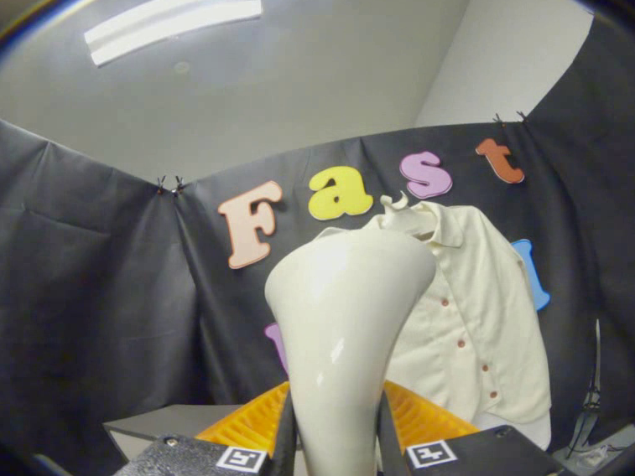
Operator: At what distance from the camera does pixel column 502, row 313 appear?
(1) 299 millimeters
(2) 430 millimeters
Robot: 2
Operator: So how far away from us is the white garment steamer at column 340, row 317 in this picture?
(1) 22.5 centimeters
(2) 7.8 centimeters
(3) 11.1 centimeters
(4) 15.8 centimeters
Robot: 3
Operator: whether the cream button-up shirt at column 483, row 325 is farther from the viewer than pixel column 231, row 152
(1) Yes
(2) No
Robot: 2
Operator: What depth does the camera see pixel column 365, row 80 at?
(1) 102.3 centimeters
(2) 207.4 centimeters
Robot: 2
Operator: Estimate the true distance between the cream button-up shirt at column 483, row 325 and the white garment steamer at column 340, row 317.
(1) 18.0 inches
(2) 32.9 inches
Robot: 1
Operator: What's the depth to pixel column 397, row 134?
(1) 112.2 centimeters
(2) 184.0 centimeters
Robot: 1
